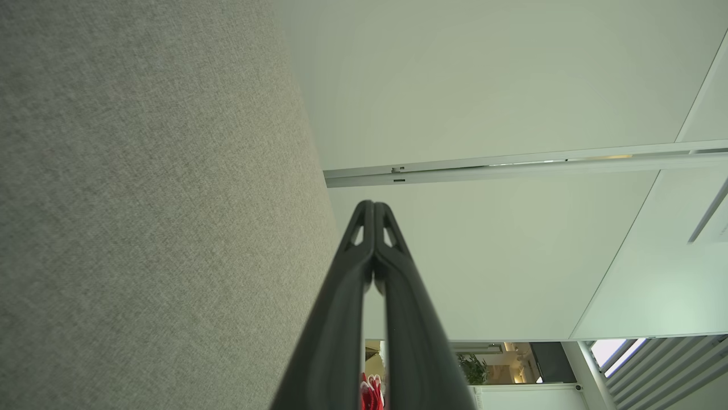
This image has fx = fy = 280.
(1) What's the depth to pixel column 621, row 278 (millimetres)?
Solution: 889 millimetres
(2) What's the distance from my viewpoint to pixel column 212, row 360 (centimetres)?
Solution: 18.2 centimetres
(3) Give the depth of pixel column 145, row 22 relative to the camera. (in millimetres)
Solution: 141 millimetres
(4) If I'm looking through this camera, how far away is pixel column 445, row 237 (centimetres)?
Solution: 86.6 centimetres
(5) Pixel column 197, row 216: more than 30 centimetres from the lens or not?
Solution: no
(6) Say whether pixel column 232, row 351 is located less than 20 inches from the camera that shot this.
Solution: yes
